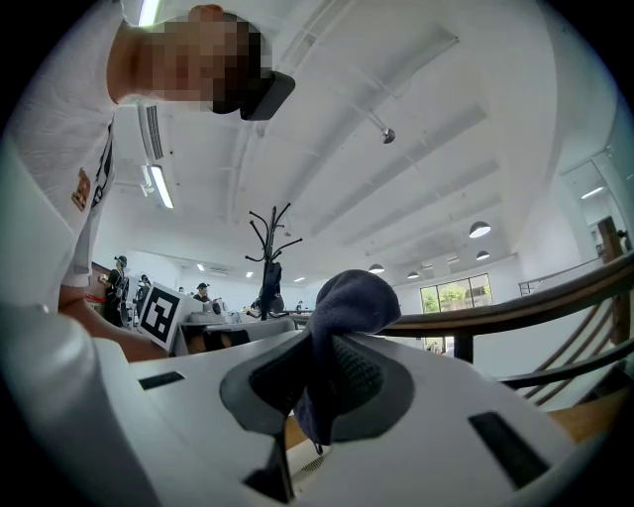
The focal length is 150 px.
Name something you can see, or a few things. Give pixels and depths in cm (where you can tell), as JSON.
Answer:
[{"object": "dark blue cloth", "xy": [348, 296], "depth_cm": 10.5}, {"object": "railing", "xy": [516, 303]}, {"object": "coat stand", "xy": [270, 247]}]

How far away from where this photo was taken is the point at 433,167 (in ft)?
9.132

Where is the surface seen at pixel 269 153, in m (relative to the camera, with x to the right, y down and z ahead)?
(-1.048, -2.275, 2.826)

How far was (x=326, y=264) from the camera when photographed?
5.846 meters

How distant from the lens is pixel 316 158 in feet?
10.027

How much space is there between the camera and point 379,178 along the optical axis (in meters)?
3.445

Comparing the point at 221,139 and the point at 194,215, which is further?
the point at 194,215

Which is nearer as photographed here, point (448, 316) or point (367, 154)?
point (448, 316)

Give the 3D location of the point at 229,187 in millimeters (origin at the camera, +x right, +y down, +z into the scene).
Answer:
(-2284, -1807, 3342)

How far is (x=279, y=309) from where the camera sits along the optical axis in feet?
2.861

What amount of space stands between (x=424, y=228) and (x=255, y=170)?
5522 millimetres

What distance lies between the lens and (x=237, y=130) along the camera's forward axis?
2.172 meters

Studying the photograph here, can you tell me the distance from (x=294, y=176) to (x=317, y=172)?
2.054 ft

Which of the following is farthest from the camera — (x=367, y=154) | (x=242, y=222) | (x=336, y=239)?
(x=336, y=239)

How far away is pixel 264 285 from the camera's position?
789mm

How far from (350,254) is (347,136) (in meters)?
4.457

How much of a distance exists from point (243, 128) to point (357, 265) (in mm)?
5928

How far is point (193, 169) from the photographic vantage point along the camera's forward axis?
272.7 centimetres
